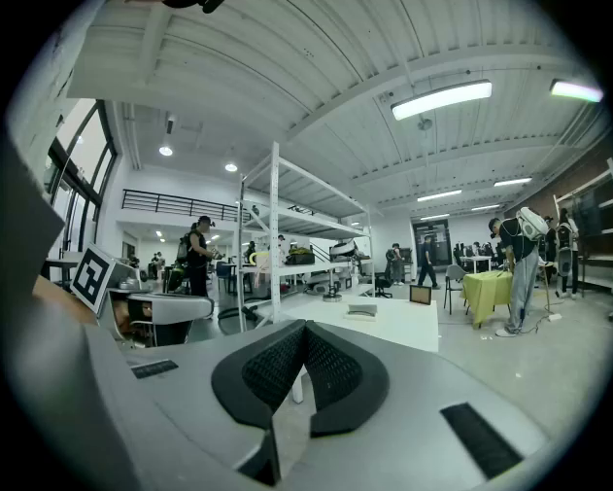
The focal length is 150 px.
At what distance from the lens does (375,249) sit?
5130 millimetres

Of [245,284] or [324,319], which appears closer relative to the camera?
[324,319]

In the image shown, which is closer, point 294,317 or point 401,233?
point 294,317

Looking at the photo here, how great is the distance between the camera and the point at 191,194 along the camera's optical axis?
499.6 centimetres

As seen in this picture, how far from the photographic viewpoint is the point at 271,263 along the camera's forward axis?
0.89 m

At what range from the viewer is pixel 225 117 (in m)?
1.54

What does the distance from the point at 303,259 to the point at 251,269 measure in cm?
60.5

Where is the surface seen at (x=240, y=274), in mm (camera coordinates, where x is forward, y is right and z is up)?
(1258, -601, -266)

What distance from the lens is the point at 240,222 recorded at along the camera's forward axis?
4.333ft

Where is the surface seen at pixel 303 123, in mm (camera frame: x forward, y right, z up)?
(1567, -41, 1565)

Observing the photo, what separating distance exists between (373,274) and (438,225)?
4157 mm

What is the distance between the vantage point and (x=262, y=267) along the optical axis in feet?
3.60

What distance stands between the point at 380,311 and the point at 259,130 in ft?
8.28

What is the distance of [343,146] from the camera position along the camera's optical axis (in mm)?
2129

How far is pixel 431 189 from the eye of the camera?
3263 mm

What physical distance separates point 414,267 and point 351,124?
5095mm

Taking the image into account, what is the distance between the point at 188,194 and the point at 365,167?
21.276 feet

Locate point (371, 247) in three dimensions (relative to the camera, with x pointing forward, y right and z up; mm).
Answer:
(2327, 1088, -33)

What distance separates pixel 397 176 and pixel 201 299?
396.8 cm

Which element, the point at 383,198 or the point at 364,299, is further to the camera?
the point at 383,198

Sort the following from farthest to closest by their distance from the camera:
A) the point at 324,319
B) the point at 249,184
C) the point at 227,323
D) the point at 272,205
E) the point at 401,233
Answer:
the point at 401,233, the point at 227,323, the point at 249,184, the point at 272,205, the point at 324,319

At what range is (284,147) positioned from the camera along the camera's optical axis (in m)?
2.12

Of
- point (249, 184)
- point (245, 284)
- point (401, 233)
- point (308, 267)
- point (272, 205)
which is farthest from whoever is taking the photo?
point (401, 233)
